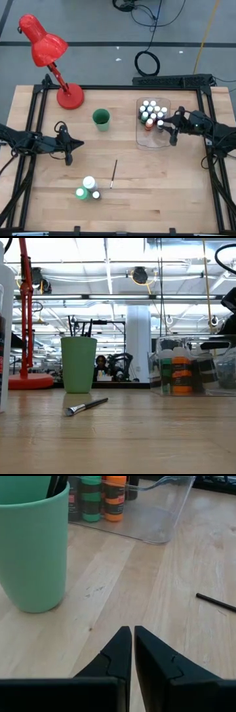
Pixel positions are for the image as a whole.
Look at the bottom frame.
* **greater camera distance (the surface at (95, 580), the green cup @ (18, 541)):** The surface at (95, 580)
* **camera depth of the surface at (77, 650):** 19.9 cm
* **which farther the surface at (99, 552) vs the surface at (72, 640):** The surface at (99, 552)
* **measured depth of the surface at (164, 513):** 31.7 cm
